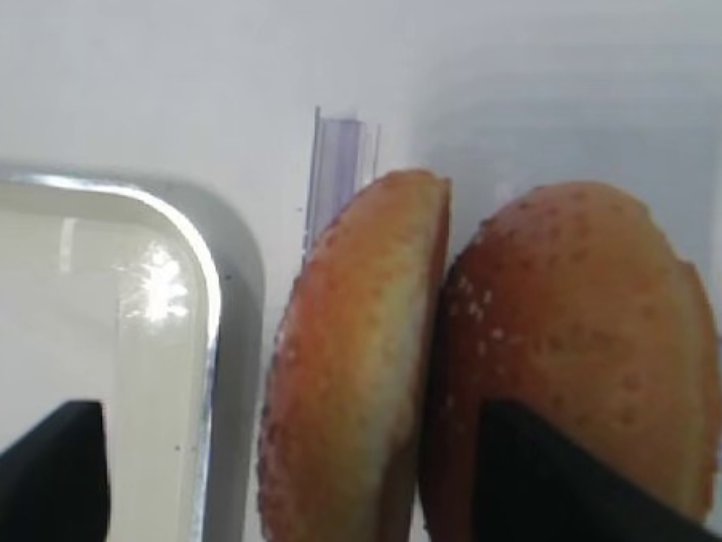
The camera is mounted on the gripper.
State the distance between the gripper fingertips and the bun at x=337, y=467. Answer in cm. Use a full sentence.
Right now, the bun at x=337, y=467 is 1.1 centimeters from the gripper tips.

